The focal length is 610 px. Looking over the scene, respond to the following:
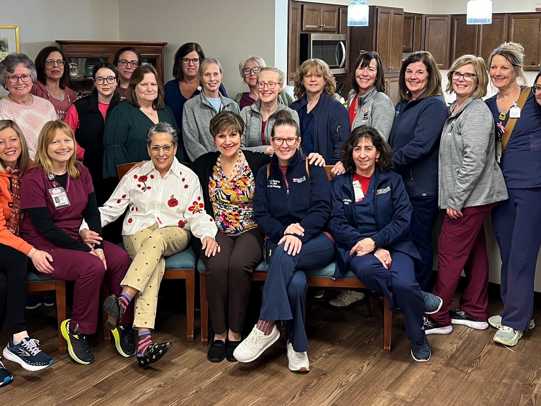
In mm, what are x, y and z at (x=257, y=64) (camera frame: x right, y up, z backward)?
(-87, 916, -4050)

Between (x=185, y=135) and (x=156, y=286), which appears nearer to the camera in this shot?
(x=156, y=286)

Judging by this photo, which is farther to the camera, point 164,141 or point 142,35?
point 142,35

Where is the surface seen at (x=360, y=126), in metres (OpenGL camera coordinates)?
(0.48, 0.41, -3.26)

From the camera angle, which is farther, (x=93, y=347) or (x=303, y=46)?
(x=303, y=46)

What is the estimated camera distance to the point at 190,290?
3.20 meters

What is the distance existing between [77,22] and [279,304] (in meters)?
4.00

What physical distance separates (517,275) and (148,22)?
14.1 ft

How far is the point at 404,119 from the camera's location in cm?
338

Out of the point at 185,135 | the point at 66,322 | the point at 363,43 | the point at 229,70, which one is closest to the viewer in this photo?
the point at 66,322

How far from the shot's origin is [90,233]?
3145 millimetres

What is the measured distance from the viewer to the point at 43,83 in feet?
13.3

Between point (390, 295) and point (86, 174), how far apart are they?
1.69 metres

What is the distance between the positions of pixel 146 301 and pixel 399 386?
1.30 metres

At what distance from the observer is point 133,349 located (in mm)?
3113

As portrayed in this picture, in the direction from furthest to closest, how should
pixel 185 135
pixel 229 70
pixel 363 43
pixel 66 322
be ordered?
pixel 363 43 > pixel 229 70 > pixel 185 135 > pixel 66 322

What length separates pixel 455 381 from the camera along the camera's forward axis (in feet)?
9.29

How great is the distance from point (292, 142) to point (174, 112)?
1.28m

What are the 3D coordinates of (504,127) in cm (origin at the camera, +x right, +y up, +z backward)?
(120, 39, -316)

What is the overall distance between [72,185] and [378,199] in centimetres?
157

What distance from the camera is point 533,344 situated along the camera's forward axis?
321 centimetres

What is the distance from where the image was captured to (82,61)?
5.48 meters

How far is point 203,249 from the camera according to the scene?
10.4ft
